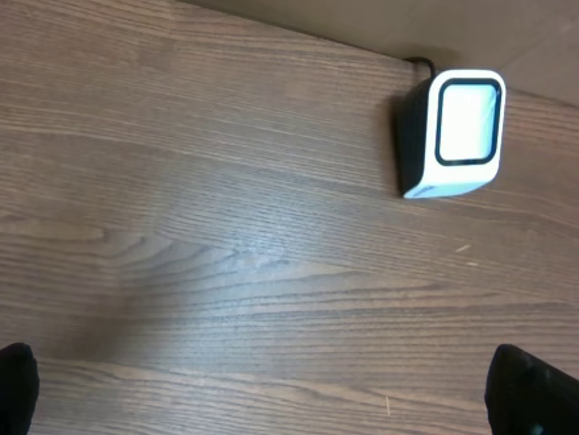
further back: the spot at (123, 377) or the spot at (336, 65): The spot at (336, 65)
farther of the spot at (529, 313) and the spot at (299, 291): The spot at (529, 313)
distance from camera to the spot at (44, 95): 402 millimetres
range to the spot at (303, 178): 468 millimetres
distance from camera to the spot at (282, 143): 466 millimetres
